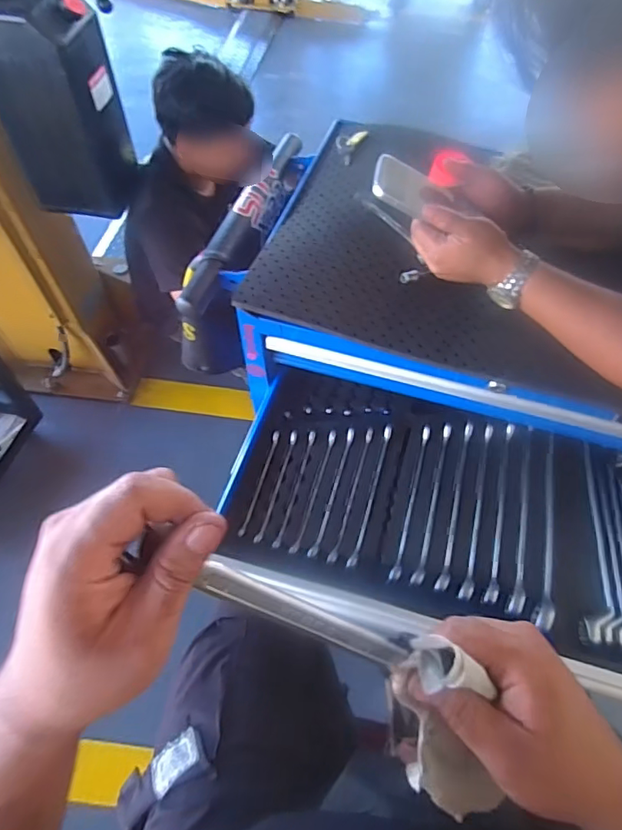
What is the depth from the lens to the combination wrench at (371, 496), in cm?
68.3
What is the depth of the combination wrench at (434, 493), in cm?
68.3
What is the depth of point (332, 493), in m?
0.681
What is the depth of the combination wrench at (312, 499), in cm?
68.2
